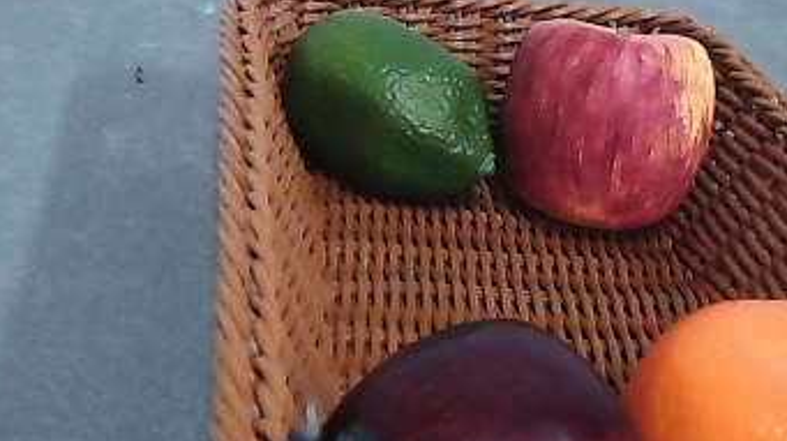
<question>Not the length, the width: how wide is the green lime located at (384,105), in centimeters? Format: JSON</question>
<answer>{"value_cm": 5.6}</answer>
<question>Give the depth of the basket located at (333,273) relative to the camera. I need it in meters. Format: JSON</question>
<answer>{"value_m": 0.336}</answer>
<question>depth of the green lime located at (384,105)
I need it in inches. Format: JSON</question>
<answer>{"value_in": 13.7}</answer>
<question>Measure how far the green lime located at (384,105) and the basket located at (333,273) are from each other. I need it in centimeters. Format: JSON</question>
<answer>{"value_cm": 5.9}</answer>
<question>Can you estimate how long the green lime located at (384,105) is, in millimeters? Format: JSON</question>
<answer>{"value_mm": 80}</answer>
